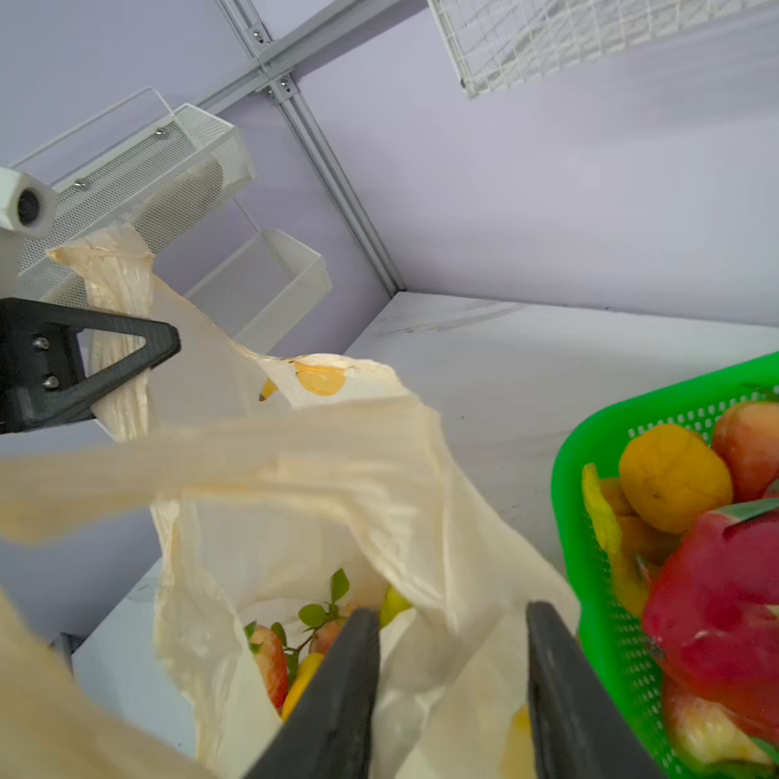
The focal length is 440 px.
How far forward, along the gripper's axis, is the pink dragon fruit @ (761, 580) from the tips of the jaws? 78 mm.
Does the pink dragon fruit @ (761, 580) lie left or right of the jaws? Right.
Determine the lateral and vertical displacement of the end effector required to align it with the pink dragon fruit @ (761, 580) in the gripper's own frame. Right: 149 mm, then down: 83 mm.
